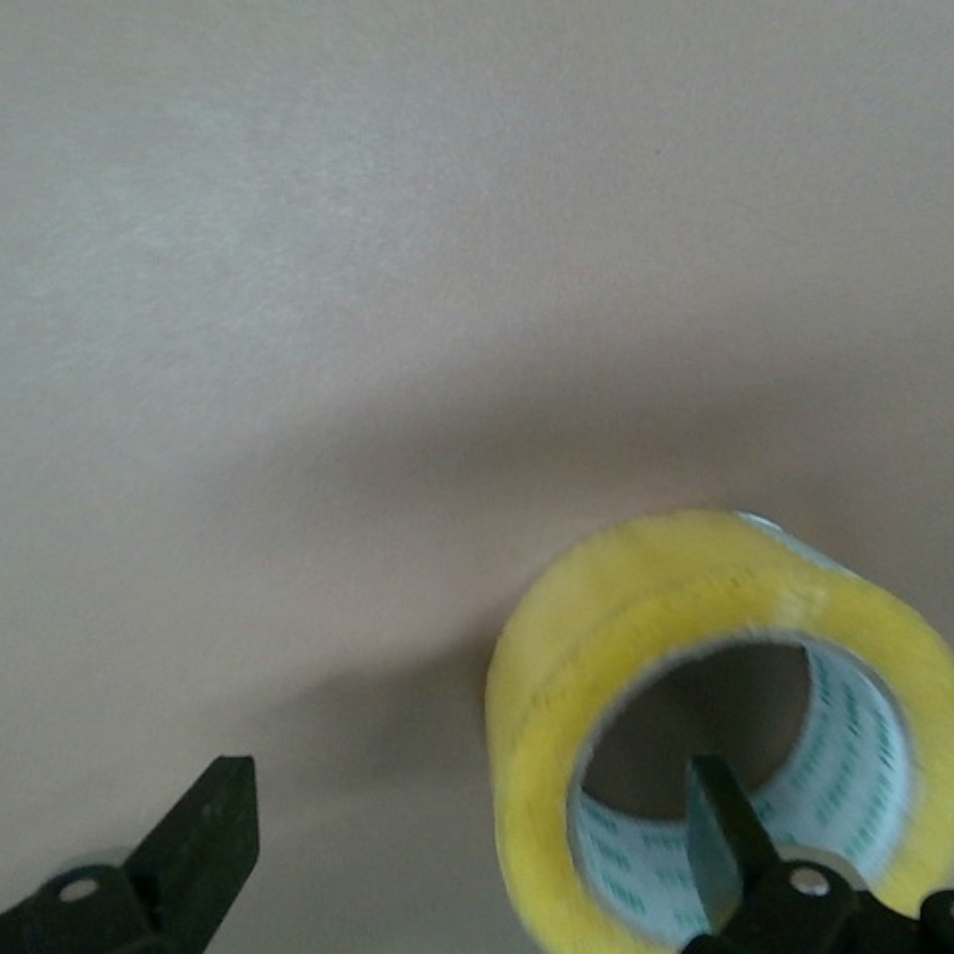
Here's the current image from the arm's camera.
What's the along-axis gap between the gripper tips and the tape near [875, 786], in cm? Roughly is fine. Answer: 2 centimeters
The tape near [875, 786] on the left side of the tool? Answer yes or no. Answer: no
